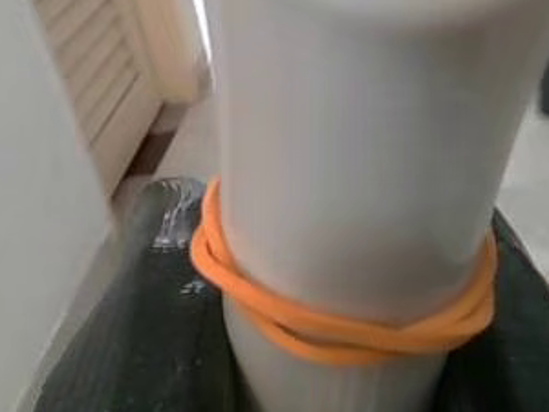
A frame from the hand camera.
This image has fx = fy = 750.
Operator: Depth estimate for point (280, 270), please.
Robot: 5.8 cm
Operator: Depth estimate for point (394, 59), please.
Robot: 6.2 cm
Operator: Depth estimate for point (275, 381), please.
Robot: 6.3 cm
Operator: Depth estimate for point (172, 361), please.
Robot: 6.2 cm
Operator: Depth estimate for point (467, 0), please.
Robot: 6.0 cm
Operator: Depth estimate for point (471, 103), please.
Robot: 6.7 cm
